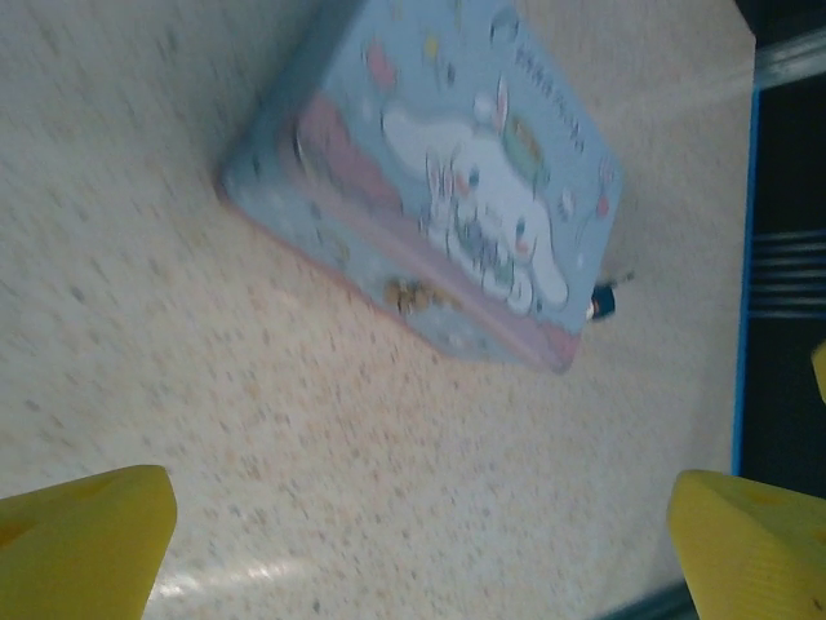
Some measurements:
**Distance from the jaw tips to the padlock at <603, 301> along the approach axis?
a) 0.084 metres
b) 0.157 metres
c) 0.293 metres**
c) 0.293 metres

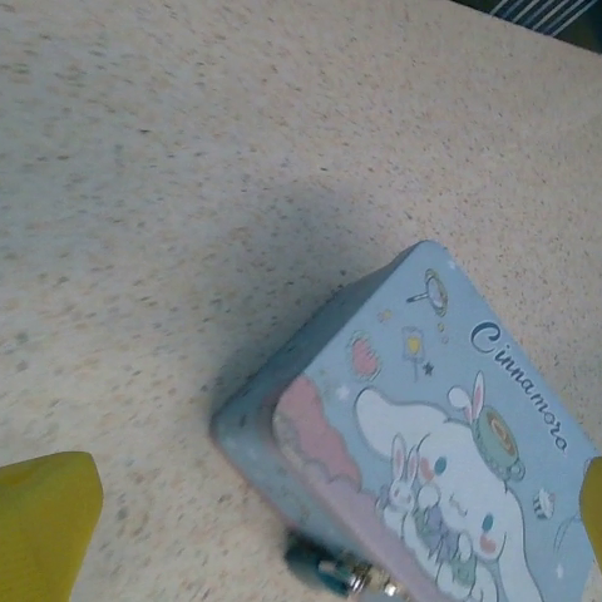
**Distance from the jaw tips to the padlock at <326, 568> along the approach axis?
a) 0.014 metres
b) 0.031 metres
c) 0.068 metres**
c) 0.068 metres

